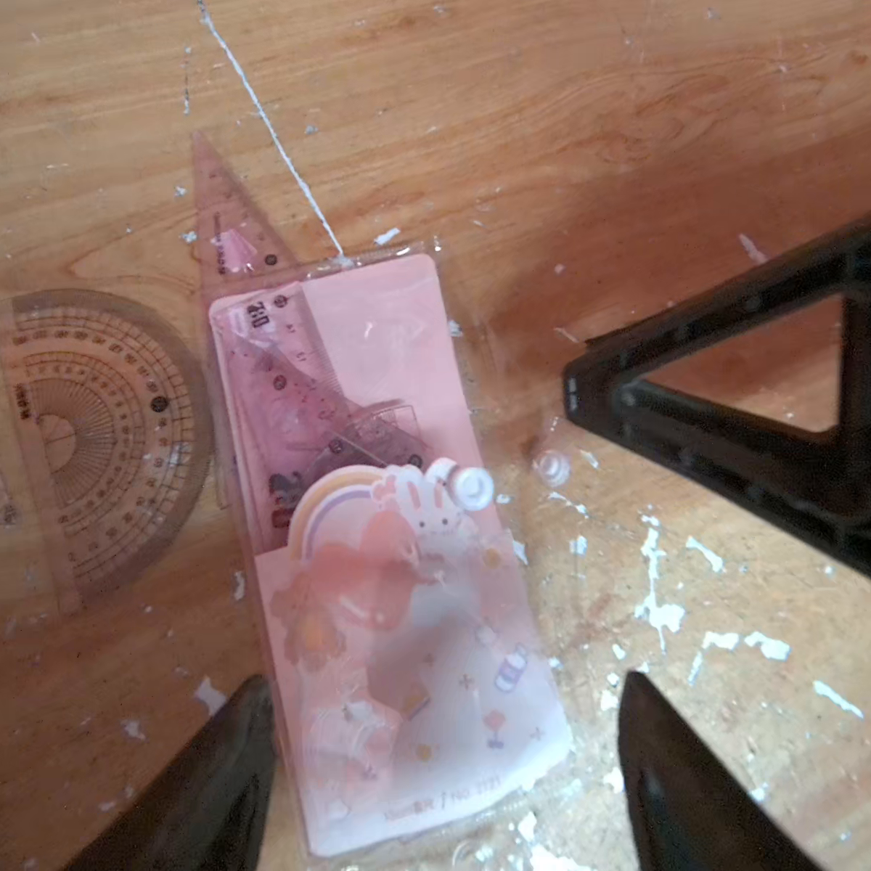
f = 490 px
Input: If you trim the photo inward from its left edge, which gets cut off first, the protractor located at <102, 373> or the pink ruler set pouch located at <422, 712>?
Output: the protractor
Input: Suppose the robot is aiming for the protractor located at <102, 373> but is positioned above the pink ruler set pouch located at <422, 712> by mistake. To fix this, should it move right or left?
Output: left
